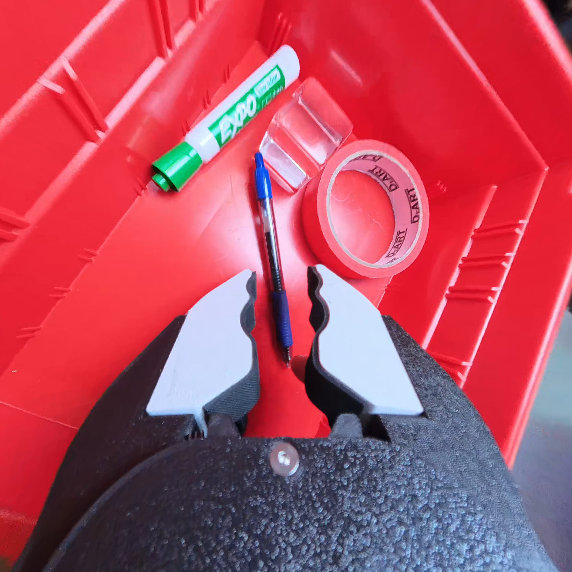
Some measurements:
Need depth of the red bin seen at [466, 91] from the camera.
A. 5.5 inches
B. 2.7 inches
A. 5.5 inches
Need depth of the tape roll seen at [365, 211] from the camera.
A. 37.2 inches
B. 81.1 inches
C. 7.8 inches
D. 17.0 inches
C. 7.8 inches
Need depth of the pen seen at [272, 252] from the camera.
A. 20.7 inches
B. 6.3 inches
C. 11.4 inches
B. 6.3 inches
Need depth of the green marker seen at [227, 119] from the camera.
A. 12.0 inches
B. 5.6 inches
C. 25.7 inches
B. 5.6 inches
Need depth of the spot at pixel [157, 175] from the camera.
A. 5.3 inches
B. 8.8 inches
A. 5.3 inches
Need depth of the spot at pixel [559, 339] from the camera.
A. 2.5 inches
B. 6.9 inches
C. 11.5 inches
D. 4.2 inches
C. 11.5 inches
